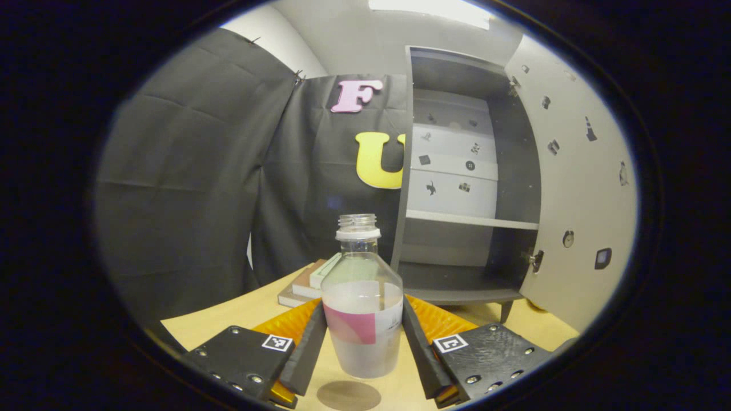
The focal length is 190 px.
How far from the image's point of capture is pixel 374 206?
32.86 inches

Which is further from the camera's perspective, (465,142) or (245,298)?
(465,142)

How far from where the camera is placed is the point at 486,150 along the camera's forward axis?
1.948ft

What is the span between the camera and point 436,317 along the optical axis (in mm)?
93

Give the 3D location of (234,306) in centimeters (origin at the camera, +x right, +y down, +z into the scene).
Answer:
(-36.9, 32.1, 34.6)

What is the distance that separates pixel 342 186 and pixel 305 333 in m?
0.825

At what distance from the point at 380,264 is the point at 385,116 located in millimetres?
981

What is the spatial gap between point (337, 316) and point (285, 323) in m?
0.037

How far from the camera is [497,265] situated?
477mm

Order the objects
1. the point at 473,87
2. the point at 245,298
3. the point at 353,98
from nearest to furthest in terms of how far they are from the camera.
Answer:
the point at 245,298 → the point at 473,87 → the point at 353,98

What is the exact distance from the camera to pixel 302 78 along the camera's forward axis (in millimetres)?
1044

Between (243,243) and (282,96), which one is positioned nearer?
(243,243)

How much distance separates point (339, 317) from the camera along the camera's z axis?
103 mm

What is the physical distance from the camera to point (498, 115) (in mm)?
503

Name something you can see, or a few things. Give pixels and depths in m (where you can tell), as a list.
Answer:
- cabinet door (577, 188)
- bottle (362, 308): 0.101 m
- round coaster (348, 395)
- bench (228, 319)

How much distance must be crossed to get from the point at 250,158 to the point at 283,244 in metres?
0.582

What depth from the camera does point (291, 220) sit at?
937 millimetres

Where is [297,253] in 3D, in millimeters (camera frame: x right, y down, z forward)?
(-367, 289, 930)
